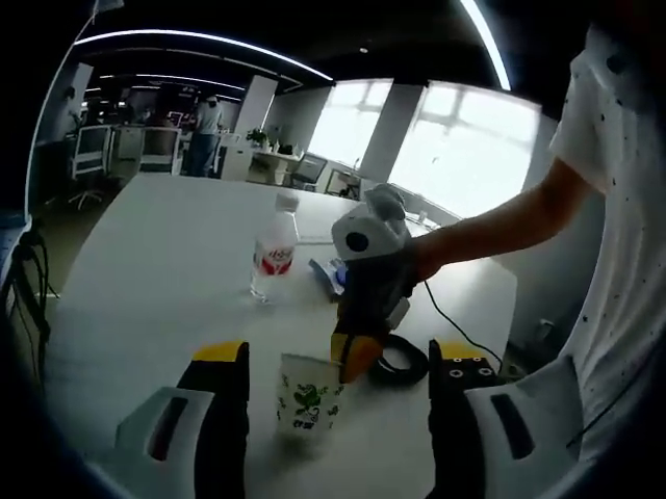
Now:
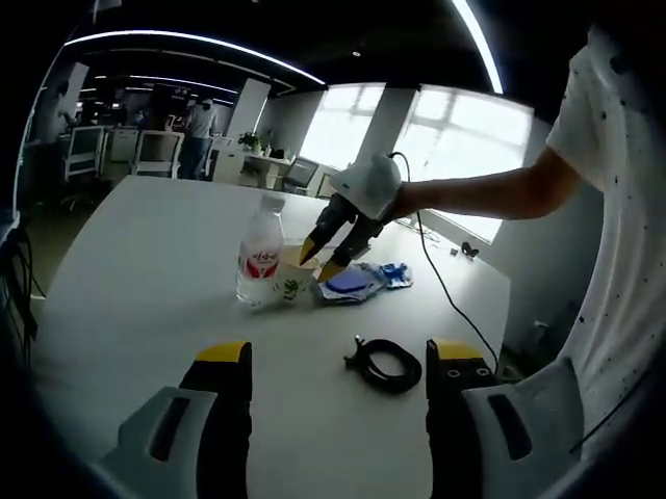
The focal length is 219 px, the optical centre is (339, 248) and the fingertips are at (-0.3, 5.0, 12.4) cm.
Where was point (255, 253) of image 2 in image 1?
[271, 250]
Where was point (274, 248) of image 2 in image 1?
[288, 246]
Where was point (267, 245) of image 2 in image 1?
[282, 243]
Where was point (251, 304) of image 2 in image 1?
[264, 299]
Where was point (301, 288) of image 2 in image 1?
[313, 284]
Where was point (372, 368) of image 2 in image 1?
[381, 361]
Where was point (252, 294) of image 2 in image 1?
[266, 290]
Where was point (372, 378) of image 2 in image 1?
[378, 373]
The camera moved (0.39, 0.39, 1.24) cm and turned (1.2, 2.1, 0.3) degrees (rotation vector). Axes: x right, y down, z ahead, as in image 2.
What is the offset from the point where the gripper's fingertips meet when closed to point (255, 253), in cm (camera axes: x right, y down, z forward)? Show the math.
Same point in image 1: (271, 250)
Lens distortion: small
With the camera's turn undone = (271, 250) rotated by (-1.2, -2.1, -0.3) degrees = (262, 255)
Disparity in x = 262 − 255 = 7 px, too small to triangulate
Estimated depth ≈ 27.0 cm
Right of the camera ≈ -10.9 cm
Down from the camera ≈ 0.7 cm
From the fingertips = (right, down, depth) − fingertips = (-10.9, 0.7, 27.0) − (-0.3, 5.0, 12.4) = (-10.6, -4.3, 14.6) cm
Would the fingertips close on that exact spot? no
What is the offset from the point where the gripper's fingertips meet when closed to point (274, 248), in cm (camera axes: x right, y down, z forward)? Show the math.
Same point in image 1: (288, 246)
Lens distortion: small
With the camera's turn undone = (288, 246) rotated by (-1.2, -2.1, -0.3) degrees = (279, 251)
Disparity in x = 279 − 274 = 5 px, too small to triangulate
Estimated depth ≈ 28.1 cm
Right of the camera ≈ -8.6 cm
Down from the camera ≈ 0.1 cm
From the fingertips = (right, down, depth) − fingertips = (-8.6, 0.1, 28.1) − (-0.3, 5.0, 12.4) = (-8.3, -4.9, 15.7) cm
Would the fingertips close on that exact spot? no
